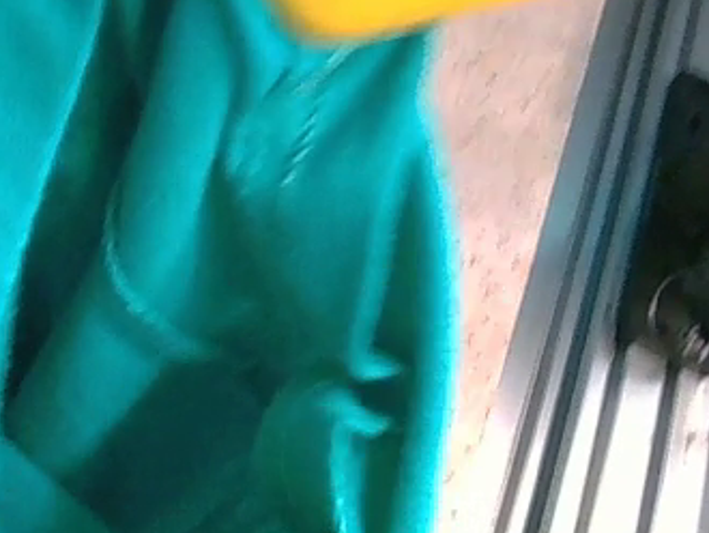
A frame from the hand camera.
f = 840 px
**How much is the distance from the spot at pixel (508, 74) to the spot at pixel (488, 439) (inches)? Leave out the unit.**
8.6

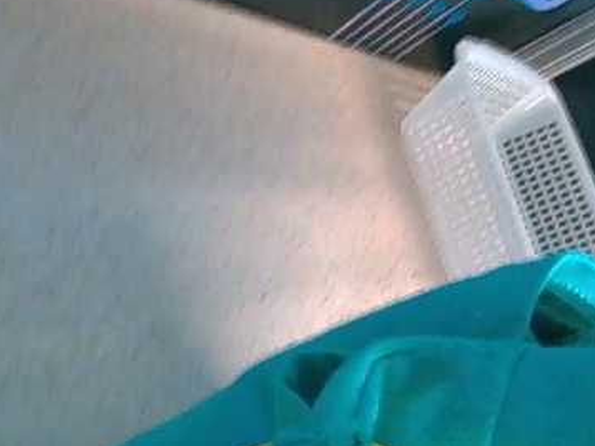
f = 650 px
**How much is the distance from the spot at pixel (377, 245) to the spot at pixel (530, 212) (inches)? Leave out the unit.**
11.5

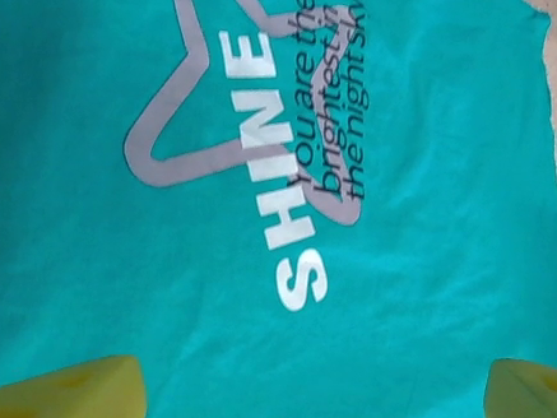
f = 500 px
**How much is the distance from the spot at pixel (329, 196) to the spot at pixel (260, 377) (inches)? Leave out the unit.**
4.1

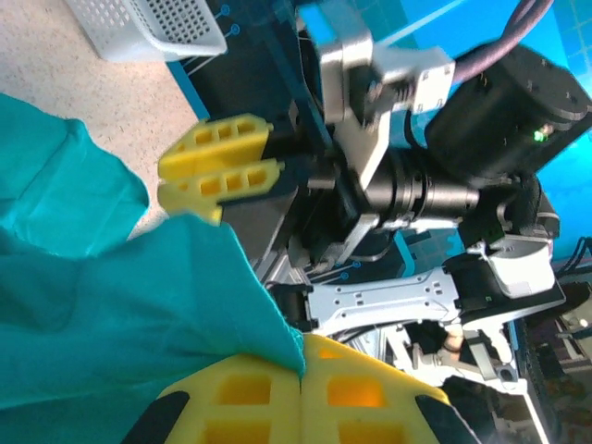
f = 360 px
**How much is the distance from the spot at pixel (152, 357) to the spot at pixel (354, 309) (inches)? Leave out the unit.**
15.5

